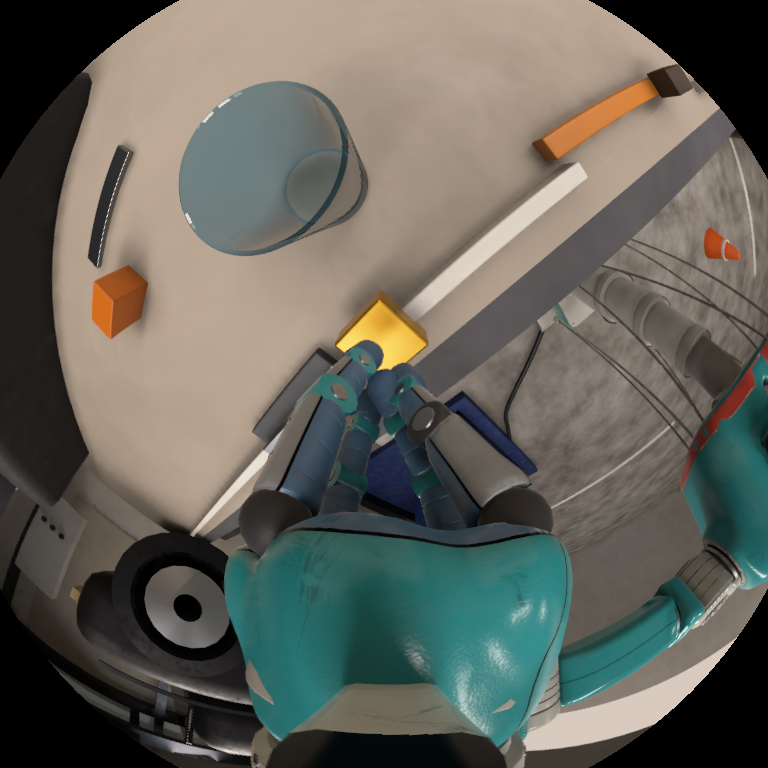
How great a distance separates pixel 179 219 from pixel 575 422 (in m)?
2.131

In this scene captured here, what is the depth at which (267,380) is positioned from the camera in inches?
9.29

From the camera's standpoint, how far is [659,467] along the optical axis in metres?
2.034

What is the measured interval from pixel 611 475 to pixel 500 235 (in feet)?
10.743

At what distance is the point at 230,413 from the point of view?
26.7 cm

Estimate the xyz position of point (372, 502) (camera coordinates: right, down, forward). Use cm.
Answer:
(-9.1, 94.2, 194.0)

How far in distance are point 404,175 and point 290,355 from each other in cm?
16.9

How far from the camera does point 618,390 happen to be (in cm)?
134.8

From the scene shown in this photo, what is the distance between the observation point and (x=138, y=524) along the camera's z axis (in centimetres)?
201.7

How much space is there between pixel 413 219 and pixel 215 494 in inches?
21.44

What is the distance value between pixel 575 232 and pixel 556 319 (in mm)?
917

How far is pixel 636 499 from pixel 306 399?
519.1 cm

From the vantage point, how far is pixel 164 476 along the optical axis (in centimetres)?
40.8

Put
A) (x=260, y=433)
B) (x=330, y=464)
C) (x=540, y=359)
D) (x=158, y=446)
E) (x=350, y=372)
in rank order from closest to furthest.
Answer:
(x=330, y=464) → (x=350, y=372) → (x=260, y=433) → (x=158, y=446) → (x=540, y=359)

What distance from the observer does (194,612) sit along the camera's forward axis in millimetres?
505

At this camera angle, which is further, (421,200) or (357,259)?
(357,259)

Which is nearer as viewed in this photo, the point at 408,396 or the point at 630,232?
the point at 408,396

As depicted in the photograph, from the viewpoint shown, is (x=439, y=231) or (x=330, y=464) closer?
(x=330, y=464)

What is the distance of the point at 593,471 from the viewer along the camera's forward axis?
1928mm

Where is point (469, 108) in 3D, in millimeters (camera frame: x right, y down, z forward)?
(56, -181, 97)

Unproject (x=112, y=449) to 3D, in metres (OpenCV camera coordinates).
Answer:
(-0.690, 0.166, 0.393)

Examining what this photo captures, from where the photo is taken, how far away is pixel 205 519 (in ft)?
1.544

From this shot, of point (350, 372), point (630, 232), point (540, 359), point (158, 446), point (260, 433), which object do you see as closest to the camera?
point (350, 372)
